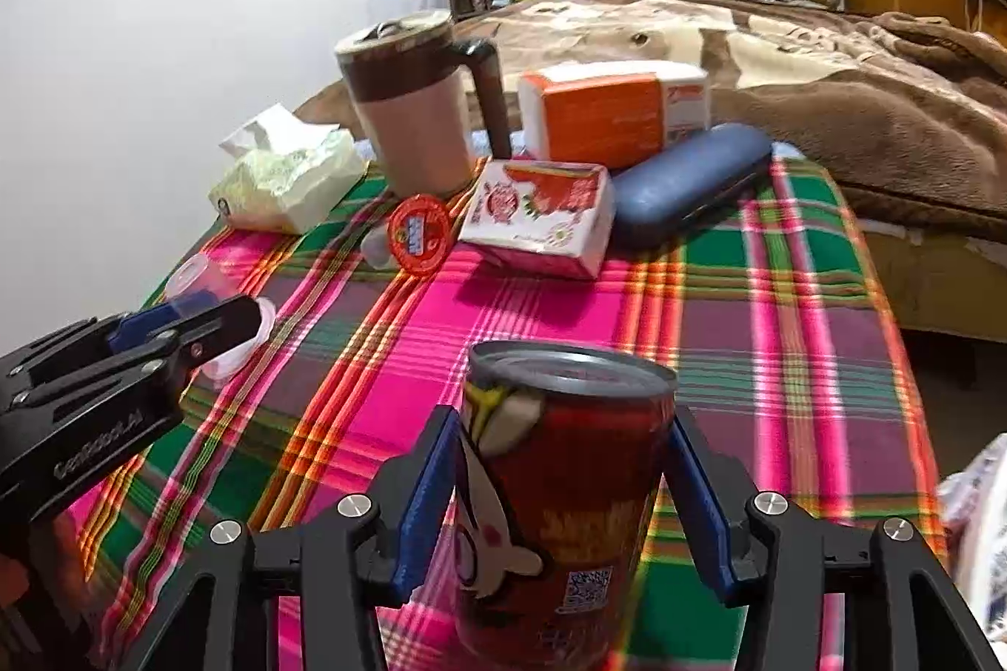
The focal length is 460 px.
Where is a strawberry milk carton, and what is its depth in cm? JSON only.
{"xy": [541, 217], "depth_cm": 22.6}
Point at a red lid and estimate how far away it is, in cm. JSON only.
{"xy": [419, 237], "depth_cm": 25.3}
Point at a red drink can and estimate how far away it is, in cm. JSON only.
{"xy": [560, 502], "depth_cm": 8.6}
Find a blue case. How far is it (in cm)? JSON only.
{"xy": [686, 184], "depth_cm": 25.8}
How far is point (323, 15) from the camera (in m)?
1.320
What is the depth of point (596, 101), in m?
0.281
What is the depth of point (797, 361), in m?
0.183
